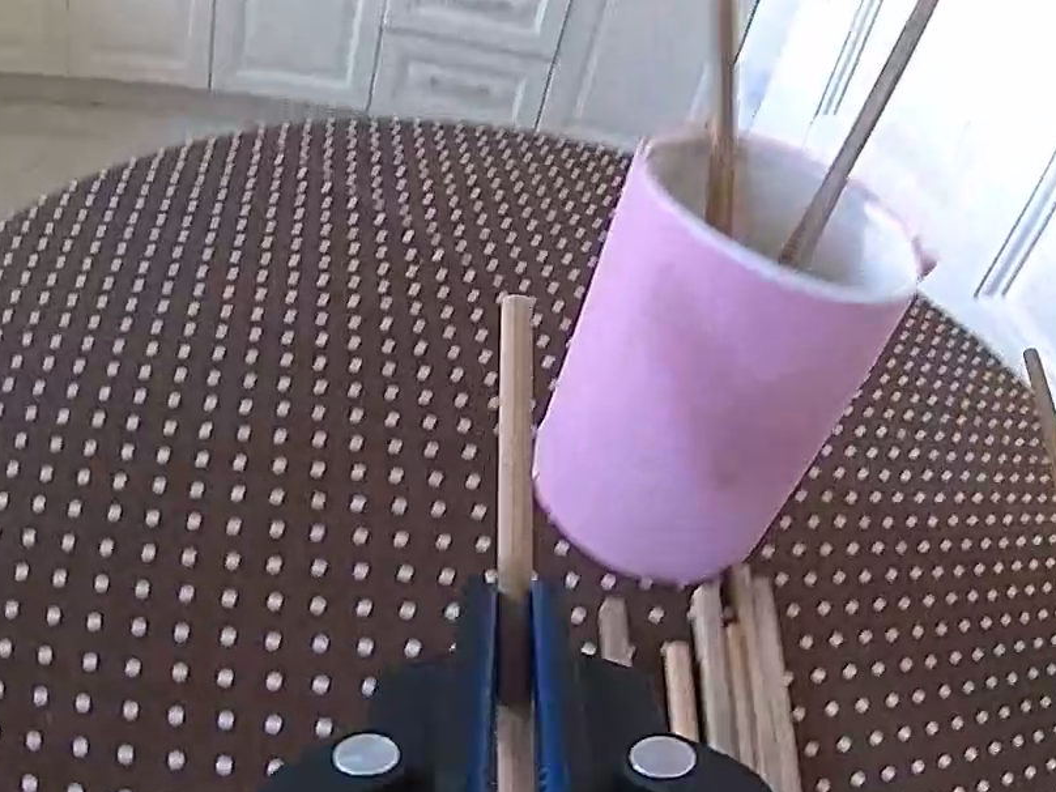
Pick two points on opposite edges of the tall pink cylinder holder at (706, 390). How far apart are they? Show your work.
Physical size ≈ 7.8 cm
Opposite edges: (581, 310), (846, 413)
Size in the image = √((846 − 581)² + (413 − 310)²) = 284 px
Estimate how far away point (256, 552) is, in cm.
20.6
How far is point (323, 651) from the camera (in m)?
0.19
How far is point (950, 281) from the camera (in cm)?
58.4
